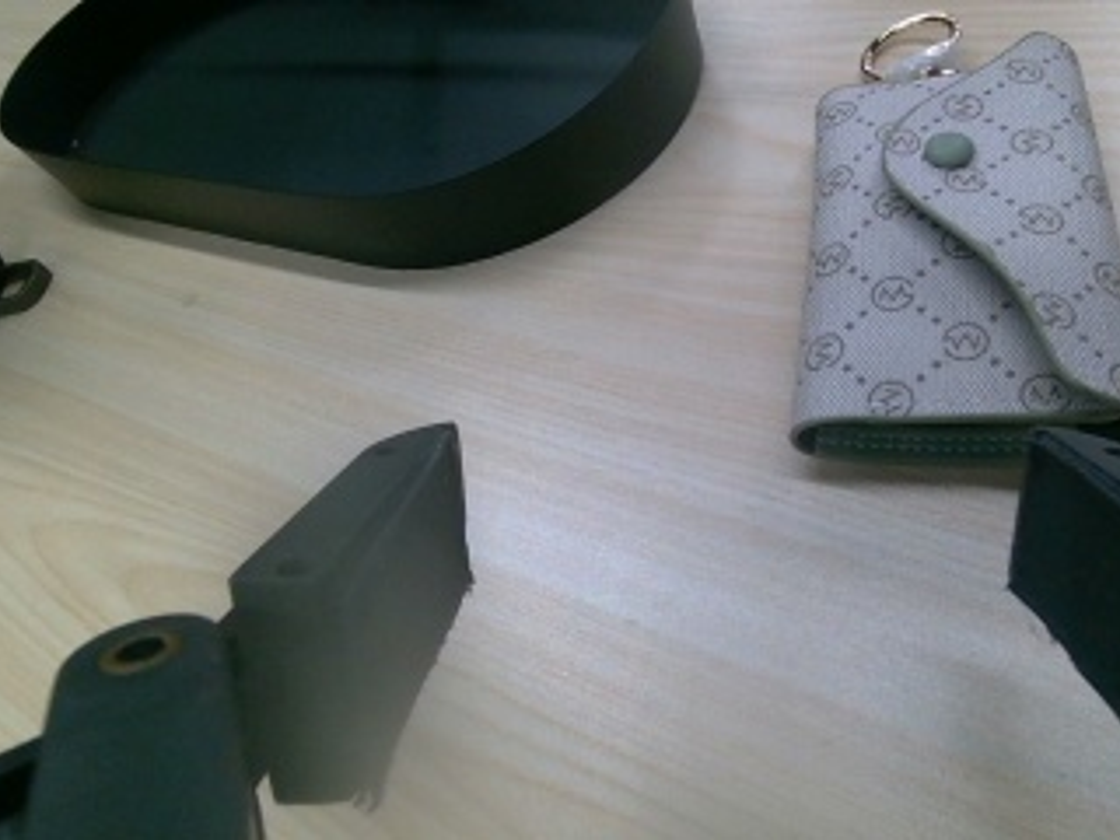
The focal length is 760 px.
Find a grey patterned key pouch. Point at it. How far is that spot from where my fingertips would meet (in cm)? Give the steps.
Where the fingertips would meet: at (730, 463), depth: about 11.2 cm
Grey patterned key pouch: at (967, 334), depth: about 14.6 cm
Ahead = object depth - fingertip depth = 14.6 - 11.2 = 3.4 cm
Right of the fingertips: about 4.8 cm
Down from the fingertips: about -2.3 cm
Straight-line distance = sqrt(ahead^2 + right^2 + down^2) = sqrt(3.4^2 + 4.8^2 + (-2.3)^2) = 6.3 cm
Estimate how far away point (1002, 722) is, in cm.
12.9
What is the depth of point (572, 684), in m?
0.151
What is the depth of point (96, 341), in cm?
24.9
